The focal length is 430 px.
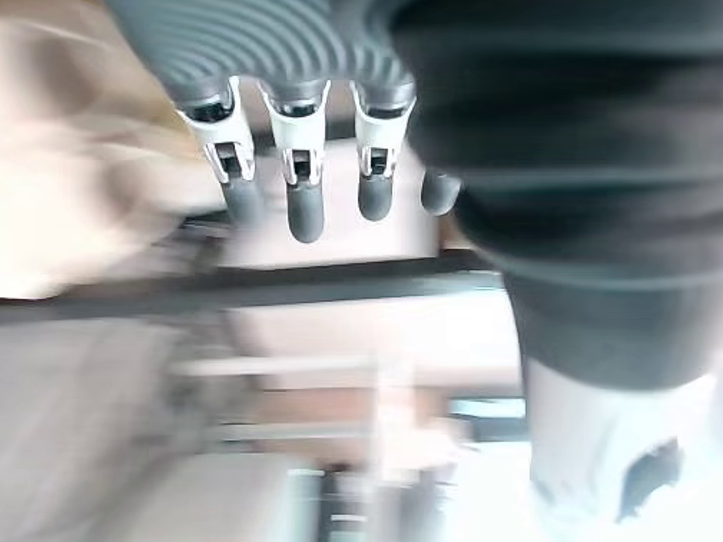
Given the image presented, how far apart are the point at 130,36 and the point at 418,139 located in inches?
1.79

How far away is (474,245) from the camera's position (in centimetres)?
7.1

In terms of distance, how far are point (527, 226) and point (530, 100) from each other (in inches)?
0.74

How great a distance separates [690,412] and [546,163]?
65 mm

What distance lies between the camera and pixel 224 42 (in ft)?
0.209

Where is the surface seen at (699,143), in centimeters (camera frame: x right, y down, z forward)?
(4.7, -1.8, 6.3)

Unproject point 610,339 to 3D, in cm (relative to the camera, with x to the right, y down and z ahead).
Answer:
(4.3, 1.2, 7.7)

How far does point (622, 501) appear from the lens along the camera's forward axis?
117 mm

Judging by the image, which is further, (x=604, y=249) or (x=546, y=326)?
(x=546, y=326)

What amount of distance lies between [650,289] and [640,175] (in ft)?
0.054

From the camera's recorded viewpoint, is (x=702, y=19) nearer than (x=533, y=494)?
Yes

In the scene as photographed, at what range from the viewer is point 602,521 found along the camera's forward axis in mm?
126

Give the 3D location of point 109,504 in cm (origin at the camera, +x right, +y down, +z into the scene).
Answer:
(-56.1, 51.9, 92.3)

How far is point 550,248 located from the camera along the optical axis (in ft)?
0.206

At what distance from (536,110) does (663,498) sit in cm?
12.0

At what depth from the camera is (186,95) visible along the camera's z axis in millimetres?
80

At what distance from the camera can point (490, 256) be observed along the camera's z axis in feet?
0.228

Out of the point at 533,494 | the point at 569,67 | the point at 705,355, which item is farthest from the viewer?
the point at 533,494

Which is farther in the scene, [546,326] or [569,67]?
[546,326]

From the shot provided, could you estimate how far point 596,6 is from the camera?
1.74 inches

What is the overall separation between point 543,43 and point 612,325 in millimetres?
48

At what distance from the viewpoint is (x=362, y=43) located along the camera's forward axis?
6.1 cm

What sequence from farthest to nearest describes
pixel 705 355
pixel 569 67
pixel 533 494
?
pixel 533 494
pixel 705 355
pixel 569 67
